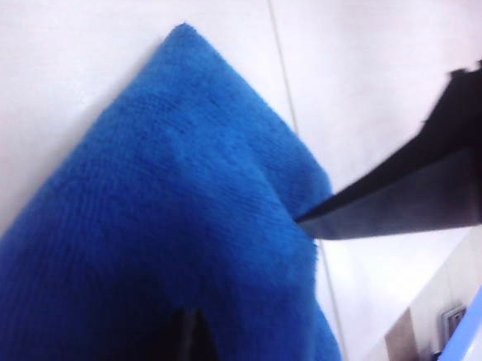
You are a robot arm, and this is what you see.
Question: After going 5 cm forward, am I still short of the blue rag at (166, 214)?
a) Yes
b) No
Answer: b) No

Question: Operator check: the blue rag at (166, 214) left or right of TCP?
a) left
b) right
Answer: a) left

